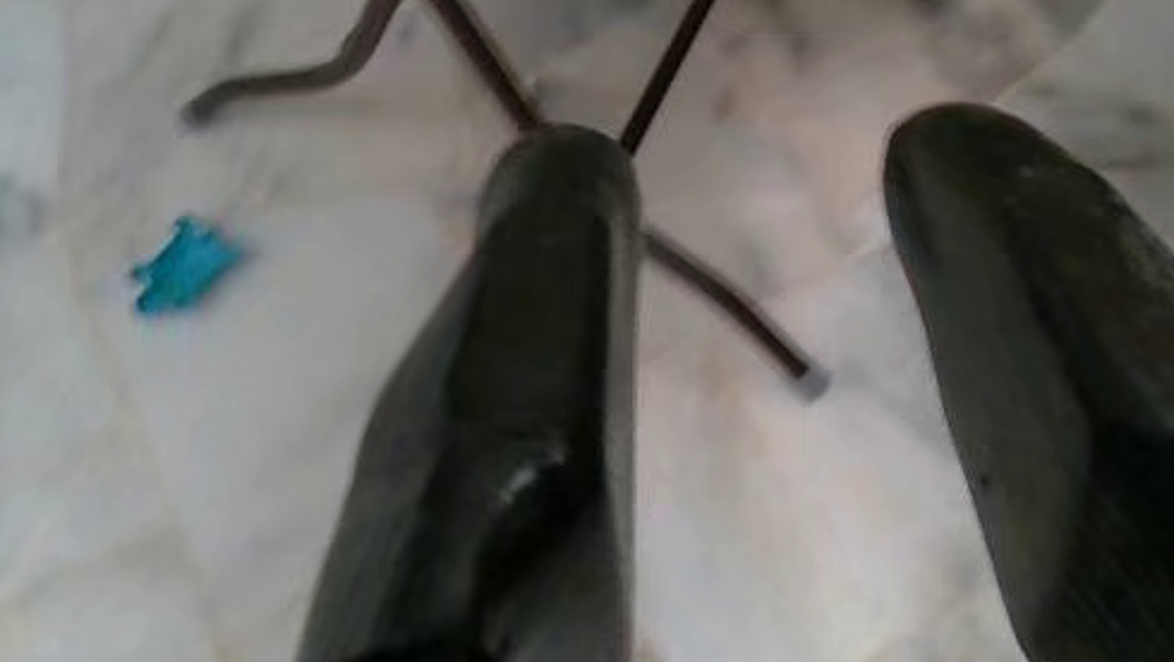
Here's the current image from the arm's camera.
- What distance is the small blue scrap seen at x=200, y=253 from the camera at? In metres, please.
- 0.804 metres.
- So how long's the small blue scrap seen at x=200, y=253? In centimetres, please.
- 8.8 centimetres.
